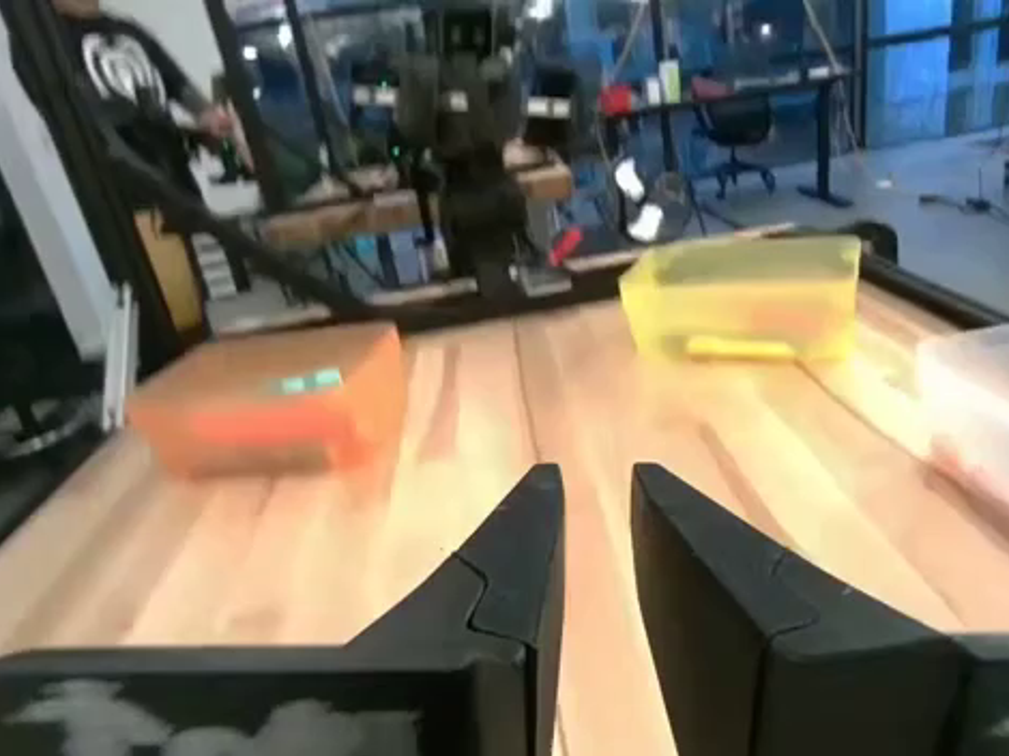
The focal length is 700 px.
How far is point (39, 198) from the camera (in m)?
3.225
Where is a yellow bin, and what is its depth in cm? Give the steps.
Pixel: (739, 297)
Edge pixels: (621, 298), (855, 298)
Size in pixels = 855 − 621 = 234 px
True size ≈ 17.8 cm
Distance = focal length × true size ÷ size in pixels = 700 × 17.8 ÷ 234 = 53.2 cm
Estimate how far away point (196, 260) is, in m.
0.765
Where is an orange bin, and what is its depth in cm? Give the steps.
Pixel: (280, 400)
Edge pixels: (130, 419), (405, 389)
Size in pixels = √((405 − 130)² + (419 − 389)²) = 277 px
True size ≈ 20.1 cm
Distance = focal length × true size ÷ size in pixels = 700 × 20.1 ÷ 277 = 50.8 cm
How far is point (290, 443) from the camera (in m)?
0.500
